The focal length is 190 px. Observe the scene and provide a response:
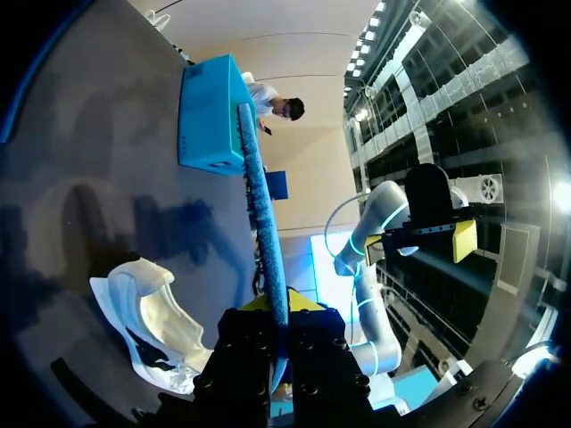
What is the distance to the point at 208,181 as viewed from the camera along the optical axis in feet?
1.85

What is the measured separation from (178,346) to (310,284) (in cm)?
210.7

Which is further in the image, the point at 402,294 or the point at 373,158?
the point at 373,158

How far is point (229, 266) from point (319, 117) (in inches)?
99.09

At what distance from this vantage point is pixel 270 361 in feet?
0.19

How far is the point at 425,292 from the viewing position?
4113 mm

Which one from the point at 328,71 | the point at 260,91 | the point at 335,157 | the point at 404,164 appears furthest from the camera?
the point at 404,164

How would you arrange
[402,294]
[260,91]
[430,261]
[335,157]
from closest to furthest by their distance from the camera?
[260,91] < [335,157] < [430,261] < [402,294]

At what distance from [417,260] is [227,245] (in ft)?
19.49

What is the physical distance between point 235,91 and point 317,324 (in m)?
0.72

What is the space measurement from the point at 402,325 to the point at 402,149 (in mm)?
5827

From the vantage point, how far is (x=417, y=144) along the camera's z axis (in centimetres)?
385.6

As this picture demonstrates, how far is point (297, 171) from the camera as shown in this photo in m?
2.52

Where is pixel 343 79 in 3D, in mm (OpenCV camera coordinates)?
(771, -1808, 1885)

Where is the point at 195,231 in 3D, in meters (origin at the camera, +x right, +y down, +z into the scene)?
(-0.235, 0.035, 0.465)

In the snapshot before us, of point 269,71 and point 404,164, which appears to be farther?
point 404,164

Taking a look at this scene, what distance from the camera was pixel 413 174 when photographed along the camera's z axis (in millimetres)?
205

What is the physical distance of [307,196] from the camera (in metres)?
2.46

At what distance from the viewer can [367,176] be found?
253.30 inches

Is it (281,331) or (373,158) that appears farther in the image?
(373,158)

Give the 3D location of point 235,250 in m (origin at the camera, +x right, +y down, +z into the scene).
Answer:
(-0.208, 0.138, 0.794)

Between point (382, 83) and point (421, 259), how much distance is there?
5602mm

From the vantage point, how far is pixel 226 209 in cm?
71.0
